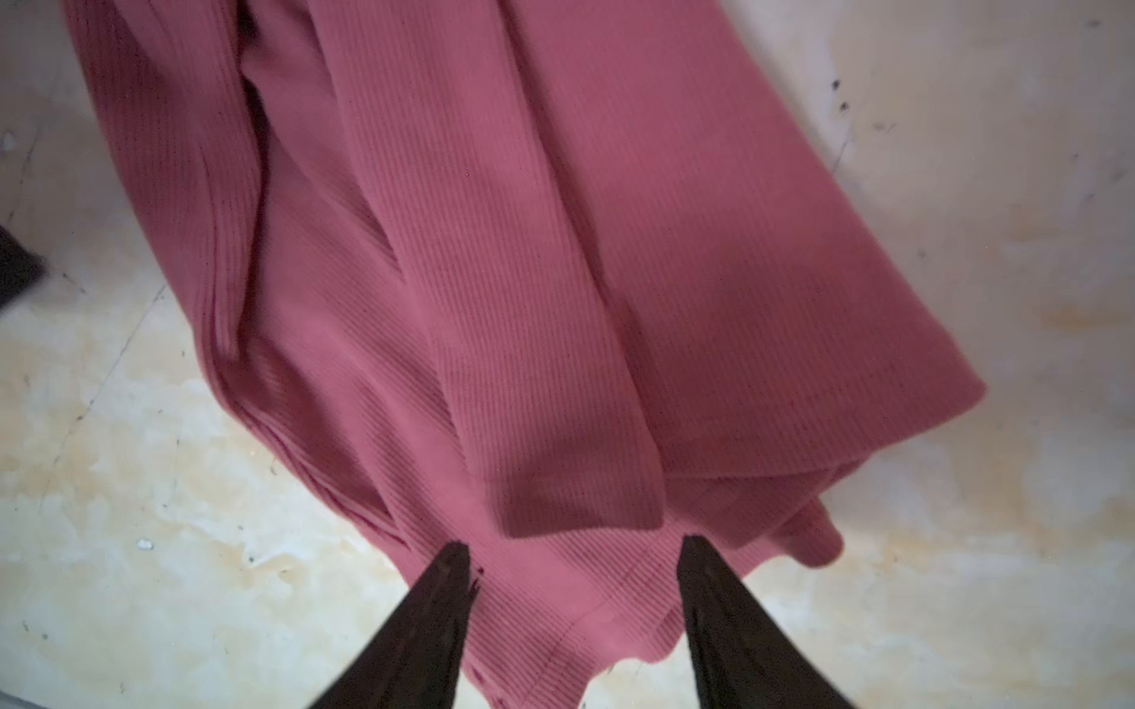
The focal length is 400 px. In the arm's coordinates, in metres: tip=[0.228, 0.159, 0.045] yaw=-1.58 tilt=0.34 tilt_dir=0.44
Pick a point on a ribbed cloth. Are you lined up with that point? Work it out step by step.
Ribbed cloth: pixel (557, 318)
Spot straight below the gripper: (579, 528)
Gap right in the image ≈ -0.005 m
Gap up in the image ≈ 0.055 m
Image right, in the arm's axes = (cos(yaw), sin(yaw)) = (cos(-1.58), sin(-1.58)) = (-0.009, -1.000)
Image up, in the arm's axes = (-sin(yaw), cos(yaw)) = (1.000, -0.009)
Move = gap right × image right + gap up × image up = -0.005 × (-0.009, -1.000) + 0.055 × (1.000, -0.009) = (0.055, 0.005) m
Target = tip + move = (0.228, 0.159) + (0.055, 0.005) = (0.283, 0.164) m
Length of the move = √(0.055² + 0.005²) = 0.055 m
Lined up (within 0.02 m)? 0.055 ≥ 0.02, so no
